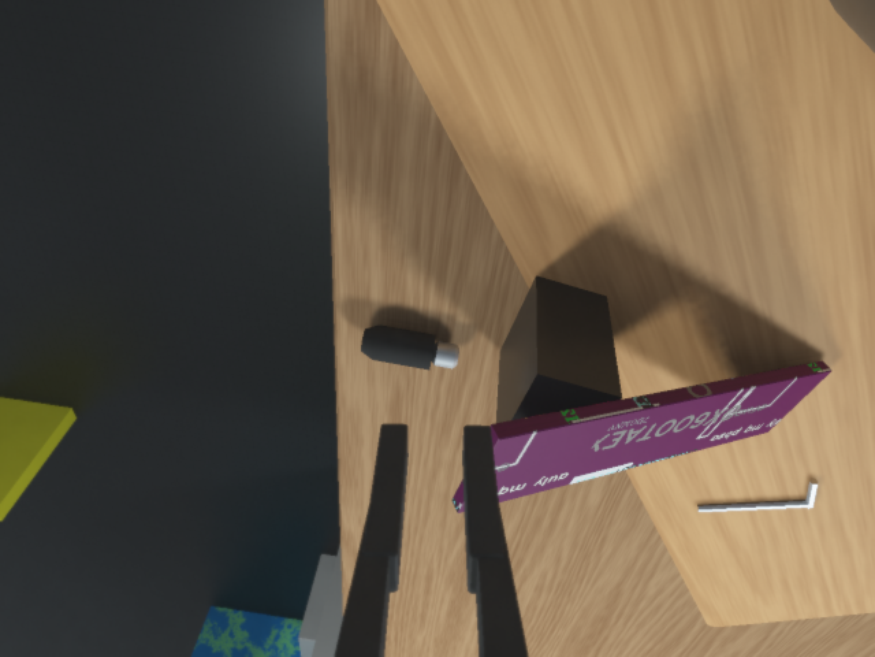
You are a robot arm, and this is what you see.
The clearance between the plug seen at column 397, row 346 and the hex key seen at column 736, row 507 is 20.5 cm.
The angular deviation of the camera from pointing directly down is 42°.
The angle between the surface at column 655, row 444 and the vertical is 60°.
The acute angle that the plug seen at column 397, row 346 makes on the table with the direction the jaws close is 7°.
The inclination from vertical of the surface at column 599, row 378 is 0°.
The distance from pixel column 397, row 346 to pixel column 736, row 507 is 25.6 cm.
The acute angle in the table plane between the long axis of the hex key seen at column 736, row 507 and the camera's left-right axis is 15°.
